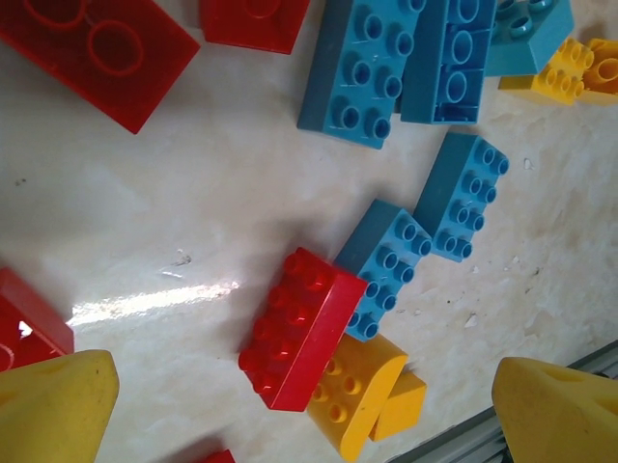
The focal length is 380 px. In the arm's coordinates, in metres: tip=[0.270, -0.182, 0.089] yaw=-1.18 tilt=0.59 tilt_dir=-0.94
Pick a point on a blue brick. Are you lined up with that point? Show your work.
Blue brick: pixel (365, 40)
Going straight down, the gripper lands at: (203, 269)
Error right in the picture ≈ 0.059 m
Error up in the picture ≈ 0.085 m
Picture right, in the arm's axes = (cos(yaw), sin(yaw)) = (cos(-1.18), sin(-1.18)) = (0.381, -0.925)
Picture up, in the arm's axes = (-sin(yaw), cos(yaw)) = (0.925, 0.381)
Move = error right × picture right + error up × picture up = 0.059 × (0.381, -0.925) + 0.085 × (0.925, 0.381) = (0.101, -0.022) m
Target = tip + move = (0.270, -0.182) + (0.101, -0.022) = (0.371, -0.204) m
Distance to move = √(0.101² + (-0.022)²) = 0.103 m
Lined up (within 0.02 m)? 0.103 ≥ 0.02, so no
